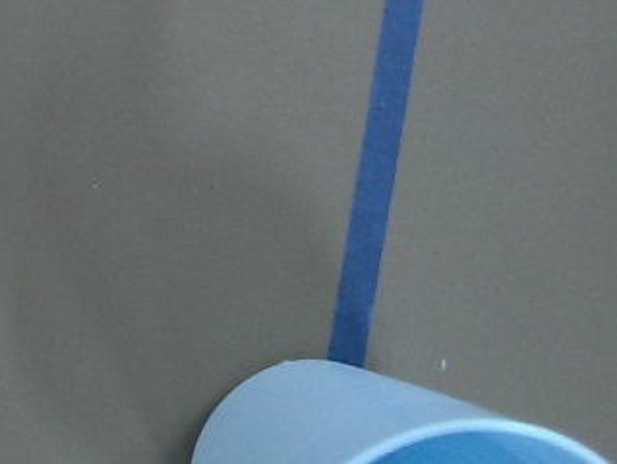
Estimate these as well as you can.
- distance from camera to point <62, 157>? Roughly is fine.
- From the viewpoint of this photo, point <62, 157> is 20 cm away.
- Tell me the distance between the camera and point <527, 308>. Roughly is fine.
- From where the picture was taken, point <527, 308> is about 24 cm away.
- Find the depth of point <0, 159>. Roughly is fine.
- Measured from the camera, point <0, 159> is 20 cm away.
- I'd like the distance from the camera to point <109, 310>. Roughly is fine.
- The image puts point <109, 310> at a depth of 21 cm.
